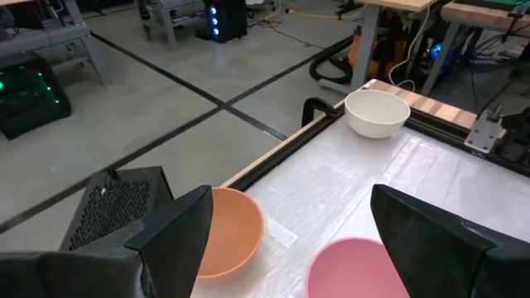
Prompt: Which direction and how far sideways to align the fingertips with the pink bowl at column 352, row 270, in metres? Roughly is fine.
Response: 0.11 m to the right.

Prompt: Tell me the along-axis distance from the gripper's tips to the pink bowl. I need it in metres. Roughly is fine.
Response: 0.20 m.

